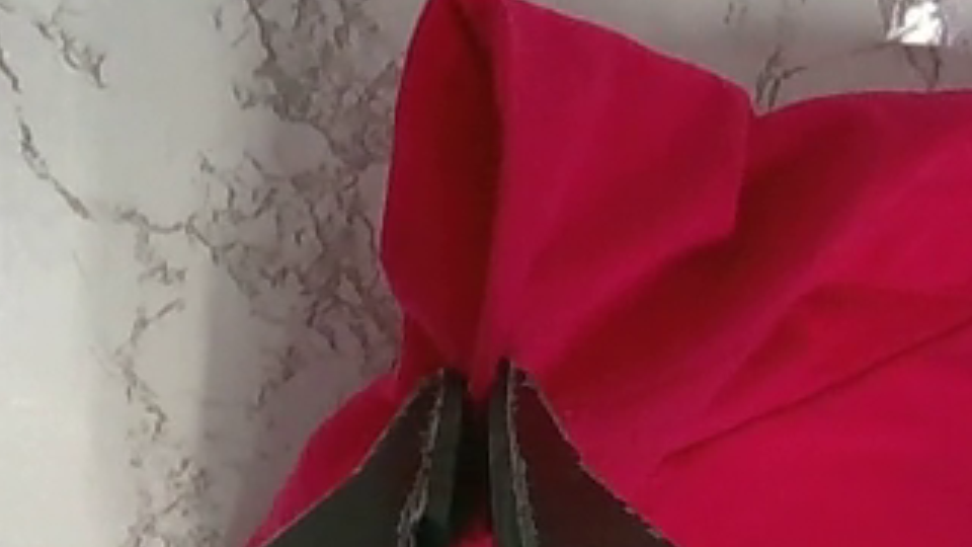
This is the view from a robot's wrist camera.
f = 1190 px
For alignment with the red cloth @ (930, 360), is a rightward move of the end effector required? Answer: yes
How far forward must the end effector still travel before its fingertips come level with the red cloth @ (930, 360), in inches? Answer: 1.7
